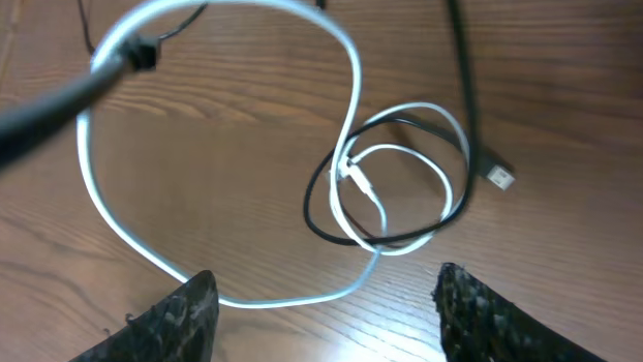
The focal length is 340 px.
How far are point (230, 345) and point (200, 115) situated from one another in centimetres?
24.0

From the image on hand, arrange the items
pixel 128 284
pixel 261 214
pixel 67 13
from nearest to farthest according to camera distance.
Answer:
1. pixel 261 214
2. pixel 128 284
3. pixel 67 13

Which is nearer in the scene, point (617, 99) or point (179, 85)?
point (617, 99)

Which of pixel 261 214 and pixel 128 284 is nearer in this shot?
pixel 261 214

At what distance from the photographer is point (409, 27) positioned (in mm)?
284

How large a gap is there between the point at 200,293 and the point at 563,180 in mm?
237

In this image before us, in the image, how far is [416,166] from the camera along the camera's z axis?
0.868 ft

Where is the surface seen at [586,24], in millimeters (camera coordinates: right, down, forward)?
(183, -108, 231)

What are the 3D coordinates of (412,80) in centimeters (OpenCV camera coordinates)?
(7.5, -8.3, 27.6)

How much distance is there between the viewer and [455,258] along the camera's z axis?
0.243 meters

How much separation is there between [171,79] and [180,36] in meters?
0.054

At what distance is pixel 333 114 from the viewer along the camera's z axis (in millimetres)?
302

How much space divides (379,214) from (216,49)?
26.4 cm

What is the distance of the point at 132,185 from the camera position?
1.317 feet

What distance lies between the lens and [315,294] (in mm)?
284

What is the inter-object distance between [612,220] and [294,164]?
0.234m

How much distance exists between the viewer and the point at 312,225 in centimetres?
29.4

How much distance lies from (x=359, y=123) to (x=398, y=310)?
0.507 ft

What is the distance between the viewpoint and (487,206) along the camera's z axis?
0.786 feet

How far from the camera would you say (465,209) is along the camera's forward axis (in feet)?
0.804

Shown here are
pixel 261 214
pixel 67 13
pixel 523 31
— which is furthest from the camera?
pixel 67 13

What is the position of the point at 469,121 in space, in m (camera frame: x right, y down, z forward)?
(0.112, -0.045, 0.253)

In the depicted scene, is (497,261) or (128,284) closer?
(497,261)
